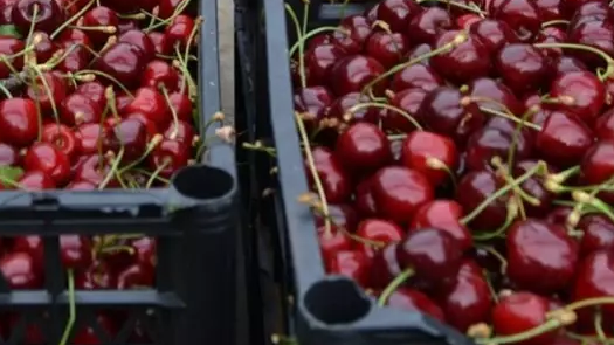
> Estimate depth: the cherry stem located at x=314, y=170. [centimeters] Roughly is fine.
69
